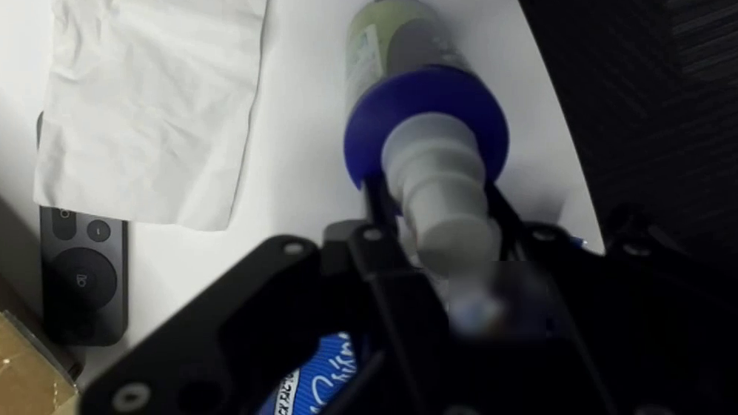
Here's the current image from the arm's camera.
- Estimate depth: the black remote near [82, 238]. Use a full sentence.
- The picture puts the black remote near [82, 238] at a depth of 30.6 centimeters.
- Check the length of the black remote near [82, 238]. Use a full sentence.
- Judging from the image, the black remote near [82, 238] is about 8.0 centimeters long.
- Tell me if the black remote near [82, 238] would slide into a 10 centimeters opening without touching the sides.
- yes
